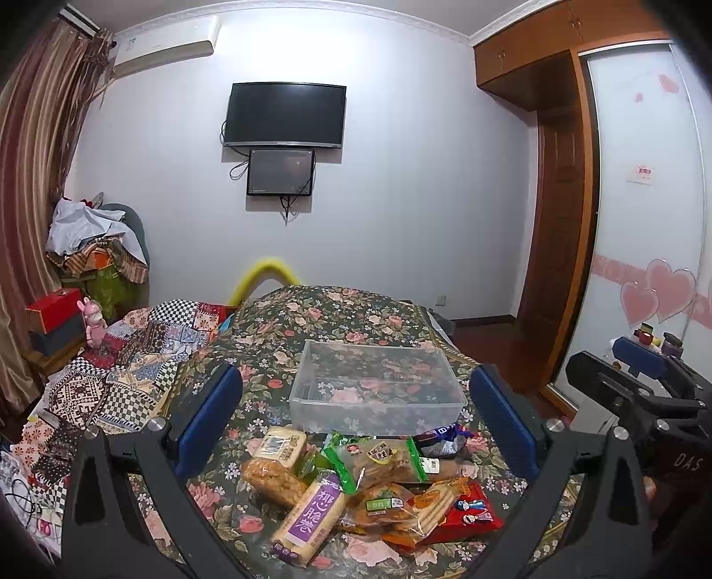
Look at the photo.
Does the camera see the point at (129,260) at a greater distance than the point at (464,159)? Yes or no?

No

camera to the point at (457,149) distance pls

5.7 ft

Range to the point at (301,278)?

5.8 ft

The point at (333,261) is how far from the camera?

5.8 ft

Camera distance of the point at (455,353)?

2.2 ft

